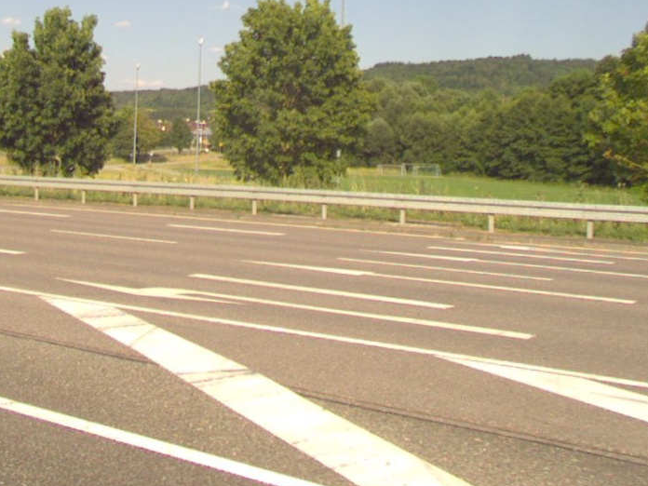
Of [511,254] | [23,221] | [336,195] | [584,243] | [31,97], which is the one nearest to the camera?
[511,254]

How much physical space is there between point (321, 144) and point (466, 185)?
13.7m

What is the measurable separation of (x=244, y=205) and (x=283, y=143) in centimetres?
1680

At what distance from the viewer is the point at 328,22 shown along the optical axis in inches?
1444

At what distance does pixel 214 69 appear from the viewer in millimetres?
37722

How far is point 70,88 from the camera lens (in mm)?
43617

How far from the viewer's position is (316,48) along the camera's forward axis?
3783 cm

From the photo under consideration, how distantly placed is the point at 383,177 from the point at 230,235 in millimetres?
12401

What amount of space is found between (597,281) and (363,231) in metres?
6.83

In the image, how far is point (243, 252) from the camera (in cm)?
1192

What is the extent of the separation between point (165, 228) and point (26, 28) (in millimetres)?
32496

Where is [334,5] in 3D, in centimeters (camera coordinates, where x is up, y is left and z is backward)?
(926, -43, -3732)

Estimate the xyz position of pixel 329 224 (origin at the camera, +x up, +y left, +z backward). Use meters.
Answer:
(0.35, -0.05, -18.83)

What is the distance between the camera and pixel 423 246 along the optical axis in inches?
591

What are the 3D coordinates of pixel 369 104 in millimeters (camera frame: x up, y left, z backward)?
(5302, -1730, -37294)

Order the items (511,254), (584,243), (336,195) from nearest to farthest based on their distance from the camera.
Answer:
(511,254)
(584,243)
(336,195)

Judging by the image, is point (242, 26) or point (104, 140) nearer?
point (242, 26)

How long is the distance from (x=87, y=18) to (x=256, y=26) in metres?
9.99

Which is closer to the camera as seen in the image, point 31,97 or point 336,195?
point 336,195

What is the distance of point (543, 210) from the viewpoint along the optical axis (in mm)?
24735

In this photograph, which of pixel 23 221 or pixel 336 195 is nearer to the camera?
pixel 23 221

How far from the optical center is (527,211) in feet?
73.2

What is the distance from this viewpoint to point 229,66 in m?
36.7
